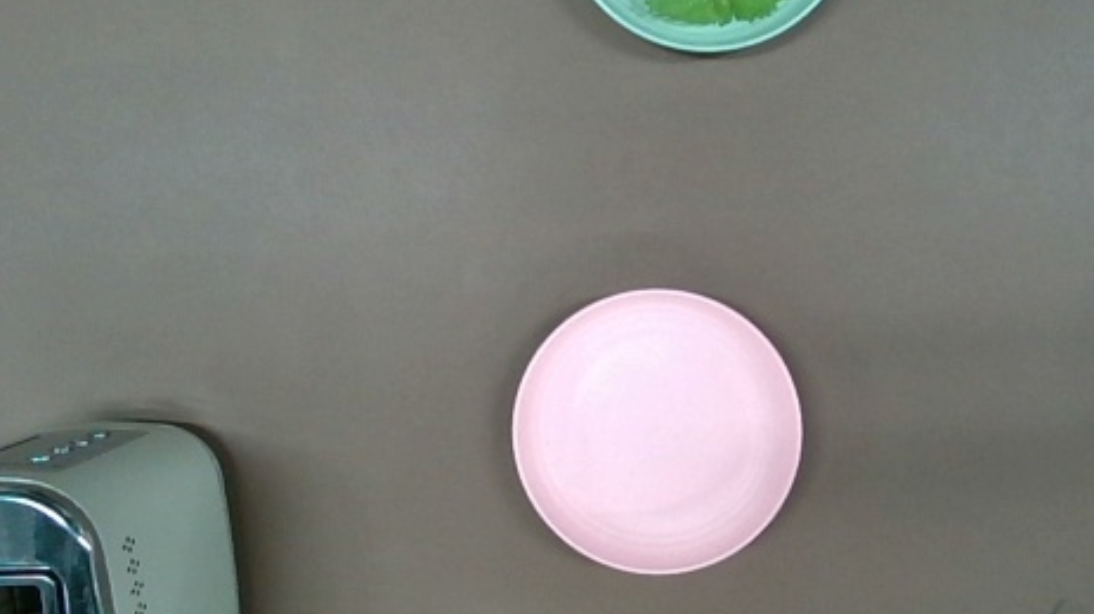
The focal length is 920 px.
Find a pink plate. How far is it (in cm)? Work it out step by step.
Location: (658, 416)
Edges: (513, 432), (799, 432)
Size in pixels = 799 − 513 = 286 px
Physical size ≈ 20.1 cm
Distance from the camera = focal length × physical size ÷ size in pixels = 920 × 20.1 ÷ 286 = 64.7 cm
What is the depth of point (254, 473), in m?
0.671
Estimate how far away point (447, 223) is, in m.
0.645
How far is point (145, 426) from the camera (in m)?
0.646
